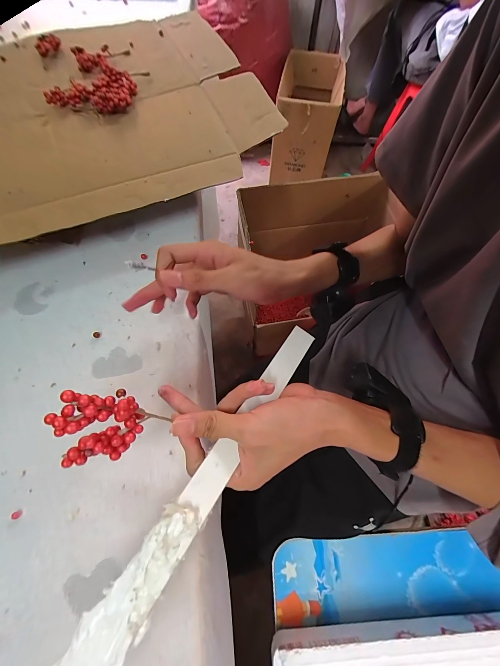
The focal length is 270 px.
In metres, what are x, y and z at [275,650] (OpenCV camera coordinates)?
(0.030, 0.375, 0.317)

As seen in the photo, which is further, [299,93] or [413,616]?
[299,93]

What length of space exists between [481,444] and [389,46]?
1954 mm

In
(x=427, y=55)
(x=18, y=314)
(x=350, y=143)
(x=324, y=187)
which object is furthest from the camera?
(x=350, y=143)

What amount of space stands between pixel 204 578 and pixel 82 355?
261mm

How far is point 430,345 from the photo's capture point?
0.36 meters

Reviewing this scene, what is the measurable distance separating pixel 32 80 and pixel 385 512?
0.84 m

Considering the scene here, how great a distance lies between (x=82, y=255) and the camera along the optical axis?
375 mm

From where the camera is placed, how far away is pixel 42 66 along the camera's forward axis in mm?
432

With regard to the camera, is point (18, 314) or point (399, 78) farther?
point (399, 78)

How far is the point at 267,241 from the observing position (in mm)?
822

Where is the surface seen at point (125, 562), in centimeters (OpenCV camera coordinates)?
(-10.9, 20.1, 23.6)

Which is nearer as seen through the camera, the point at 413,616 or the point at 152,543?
the point at 152,543

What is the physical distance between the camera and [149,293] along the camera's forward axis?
26.1 centimetres

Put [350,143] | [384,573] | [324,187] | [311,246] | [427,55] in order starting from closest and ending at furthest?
[384,573]
[324,187]
[311,246]
[427,55]
[350,143]

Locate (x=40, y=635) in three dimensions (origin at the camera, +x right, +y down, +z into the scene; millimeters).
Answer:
(-167, 241, 214)

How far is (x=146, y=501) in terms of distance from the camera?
0.26 meters

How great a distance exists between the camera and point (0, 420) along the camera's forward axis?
285 mm

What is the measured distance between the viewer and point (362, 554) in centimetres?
39.6

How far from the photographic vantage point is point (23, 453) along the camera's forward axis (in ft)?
0.89

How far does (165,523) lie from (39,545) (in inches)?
6.29

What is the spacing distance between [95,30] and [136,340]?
1.995 feet

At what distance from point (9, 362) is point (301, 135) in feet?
4.40
